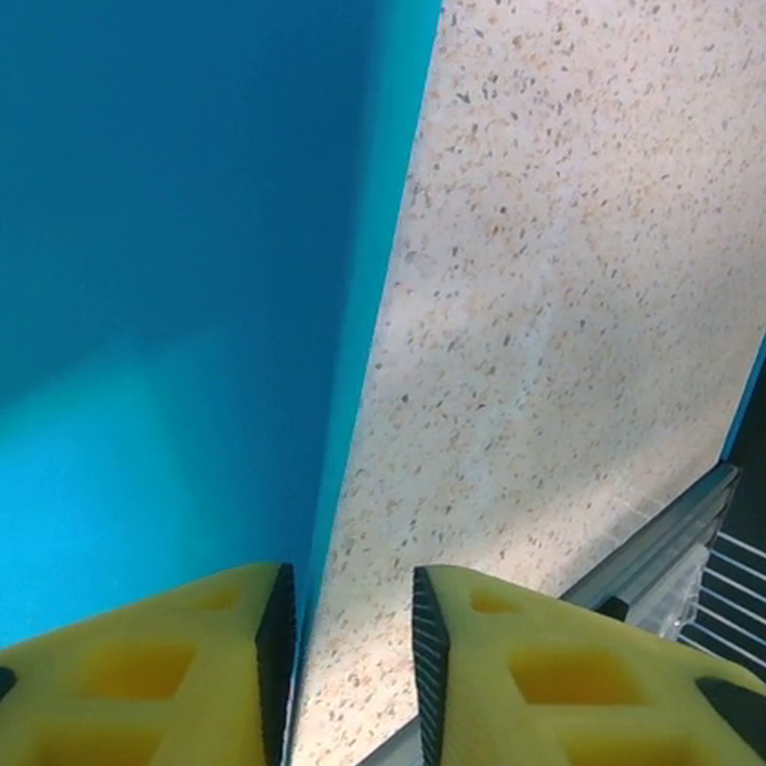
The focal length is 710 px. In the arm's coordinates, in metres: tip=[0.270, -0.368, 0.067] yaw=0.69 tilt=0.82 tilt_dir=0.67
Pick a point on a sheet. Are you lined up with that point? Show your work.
Sheet: pixel (126, 261)
Where the gripper would land if lowered vertically: (133, 430)
Error right in the image: about 0.003 m
Error up in the image: about 0.031 m
Image right, in the arm's axes = (cos(yaw), sin(yaw)) = (cos(0.69), sin(0.69)) = (0.771, 0.637)
Image up, in the arm's axes = (-sin(yaw), cos(yaw)) = (-0.637, 0.771)
Move = error right * image right + error up * image up = 0.003 * (0.771, 0.637) + 0.031 * (-0.637, 0.771) = (-0.017, 0.026) m
Goal = tip + move = (0.270, -0.368) + (-0.017, 0.026) = (0.253, -0.342) m
Length of the move = sqrt((-0.017)^2 + 0.026^2) = 0.031 m
Lined up (within 0.02 m)? 0.031 >= 0.02, so no
